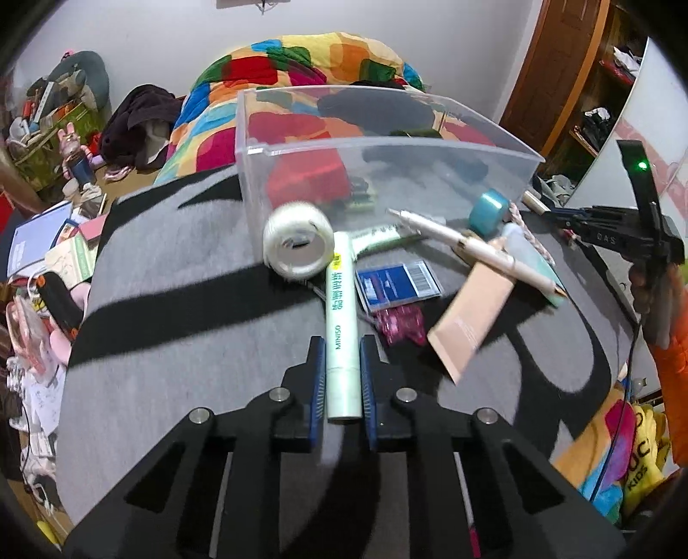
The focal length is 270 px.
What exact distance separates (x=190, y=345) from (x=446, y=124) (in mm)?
362

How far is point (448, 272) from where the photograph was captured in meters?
0.172

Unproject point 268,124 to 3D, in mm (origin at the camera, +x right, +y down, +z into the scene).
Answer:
(-79, -159, 233)

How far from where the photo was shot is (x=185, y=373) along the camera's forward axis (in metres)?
0.112

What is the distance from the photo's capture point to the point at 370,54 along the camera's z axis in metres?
0.650

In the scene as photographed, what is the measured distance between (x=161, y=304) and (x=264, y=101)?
8.23 inches

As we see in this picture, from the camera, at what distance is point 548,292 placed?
14.3 centimetres

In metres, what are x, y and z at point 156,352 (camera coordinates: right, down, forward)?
(-0.104, 0.041, 0.115)

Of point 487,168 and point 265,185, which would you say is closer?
point 265,185

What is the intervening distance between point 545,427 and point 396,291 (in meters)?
0.129

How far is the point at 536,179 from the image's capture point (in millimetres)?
287

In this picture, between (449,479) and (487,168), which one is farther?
(487,168)

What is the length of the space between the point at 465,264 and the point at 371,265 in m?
0.071

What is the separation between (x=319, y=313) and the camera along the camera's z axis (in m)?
0.145

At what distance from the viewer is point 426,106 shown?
10.52 inches

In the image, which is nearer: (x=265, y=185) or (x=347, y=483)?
(x=347, y=483)

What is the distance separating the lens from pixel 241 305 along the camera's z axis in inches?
5.58
